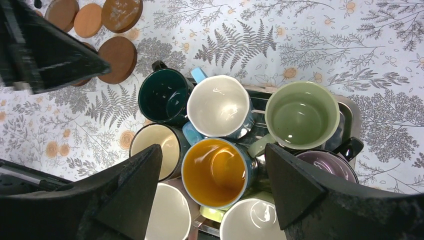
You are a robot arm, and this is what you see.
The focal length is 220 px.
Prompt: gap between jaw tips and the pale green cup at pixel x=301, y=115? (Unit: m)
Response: around 0.244 m

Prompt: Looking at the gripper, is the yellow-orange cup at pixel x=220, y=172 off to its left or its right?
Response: right

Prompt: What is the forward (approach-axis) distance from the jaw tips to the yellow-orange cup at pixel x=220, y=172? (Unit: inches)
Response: around 2.9 in

